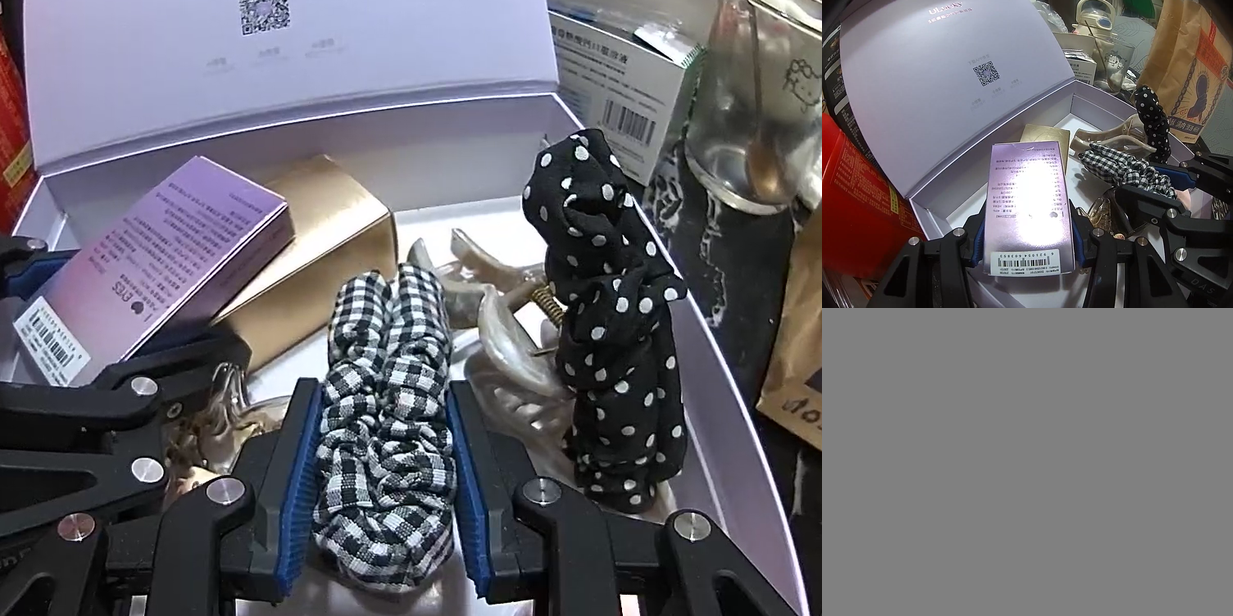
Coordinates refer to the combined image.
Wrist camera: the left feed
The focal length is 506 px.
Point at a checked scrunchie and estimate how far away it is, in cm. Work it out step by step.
Position in the image: (386, 399)
Opposite edges: (320, 421), (448, 422)
Span in pixels = √((448 - 320)² + (422 - 421)²) = 128 px
Physical span ≈ 2.8 cm
Distance = focal length × physical span / span in pixels = 506 × 2.8 / 128 = 11.1 cm
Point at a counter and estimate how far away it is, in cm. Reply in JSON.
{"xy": [747, 260], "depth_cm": 19.6}
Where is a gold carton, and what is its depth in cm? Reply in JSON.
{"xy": [328, 227], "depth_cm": 16.7}
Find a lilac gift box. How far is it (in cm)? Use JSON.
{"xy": [724, 429], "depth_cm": 10.2}
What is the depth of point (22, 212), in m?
0.164
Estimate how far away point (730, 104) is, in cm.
22.5
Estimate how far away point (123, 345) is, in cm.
12.3
